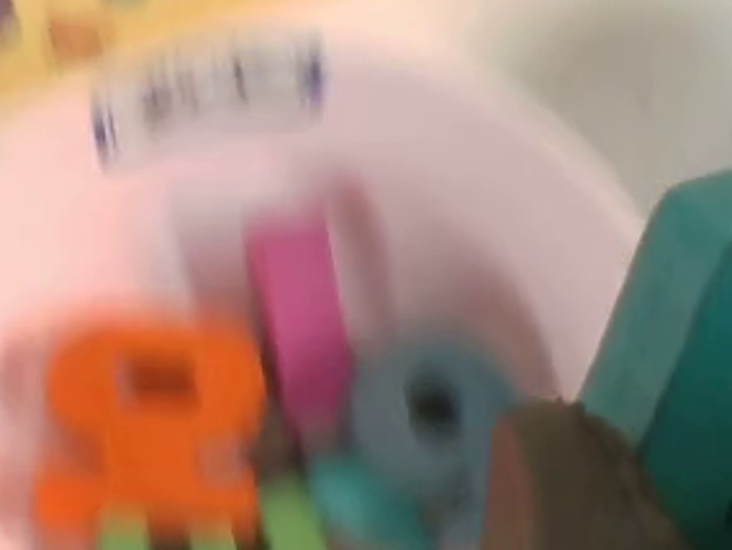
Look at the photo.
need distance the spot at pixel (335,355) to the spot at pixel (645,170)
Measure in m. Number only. 0.073
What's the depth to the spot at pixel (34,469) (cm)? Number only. 25.9
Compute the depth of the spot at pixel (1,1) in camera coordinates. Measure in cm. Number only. 27.7
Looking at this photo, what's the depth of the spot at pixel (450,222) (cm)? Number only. 26.7
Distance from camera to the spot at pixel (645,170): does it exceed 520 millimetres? no
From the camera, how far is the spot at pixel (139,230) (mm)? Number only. 266
